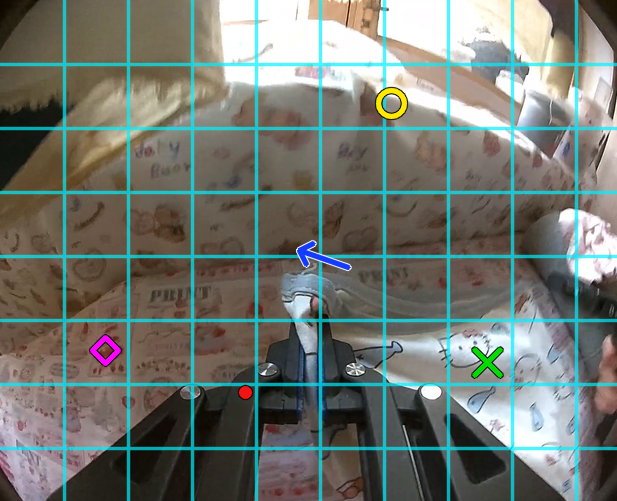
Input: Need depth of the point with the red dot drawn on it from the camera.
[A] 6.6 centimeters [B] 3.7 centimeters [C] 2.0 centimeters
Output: [A] 6.6 centimeters
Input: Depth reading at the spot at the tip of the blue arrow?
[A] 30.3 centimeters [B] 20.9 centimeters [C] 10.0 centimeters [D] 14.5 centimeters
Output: [B] 20.9 centimeters
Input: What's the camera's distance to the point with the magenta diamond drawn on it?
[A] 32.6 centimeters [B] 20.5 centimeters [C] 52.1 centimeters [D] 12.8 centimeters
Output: [D] 12.8 centimeters
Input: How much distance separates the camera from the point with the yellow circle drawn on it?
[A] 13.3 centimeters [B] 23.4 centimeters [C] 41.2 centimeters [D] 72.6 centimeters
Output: [A] 13.3 centimeters
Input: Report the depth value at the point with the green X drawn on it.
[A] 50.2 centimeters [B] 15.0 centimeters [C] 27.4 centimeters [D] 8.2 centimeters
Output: [B] 15.0 centimeters
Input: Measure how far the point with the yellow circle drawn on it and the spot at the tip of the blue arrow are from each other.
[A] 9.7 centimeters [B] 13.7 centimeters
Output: [B] 13.7 centimeters
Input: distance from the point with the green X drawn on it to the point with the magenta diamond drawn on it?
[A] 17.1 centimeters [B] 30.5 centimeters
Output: [B] 30.5 centimeters
